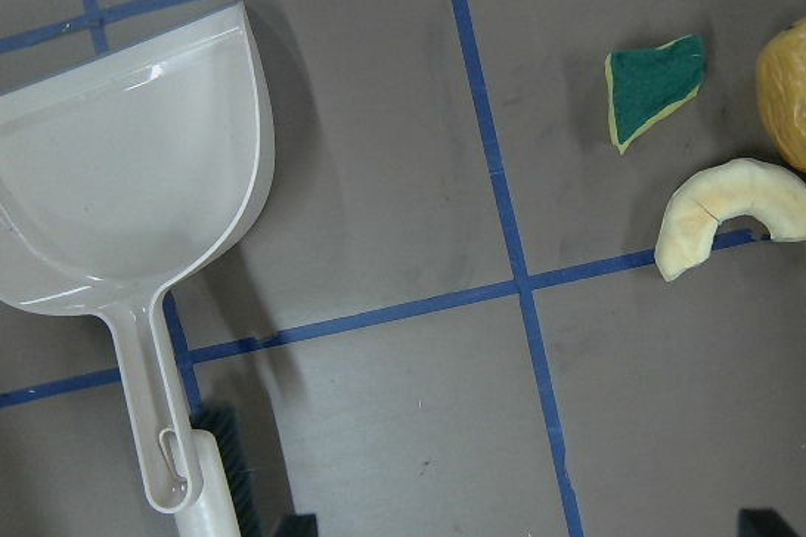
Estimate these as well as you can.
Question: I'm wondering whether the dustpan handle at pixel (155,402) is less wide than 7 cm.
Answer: Yes

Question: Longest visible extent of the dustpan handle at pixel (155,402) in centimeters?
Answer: Roughly 12.8 cm.

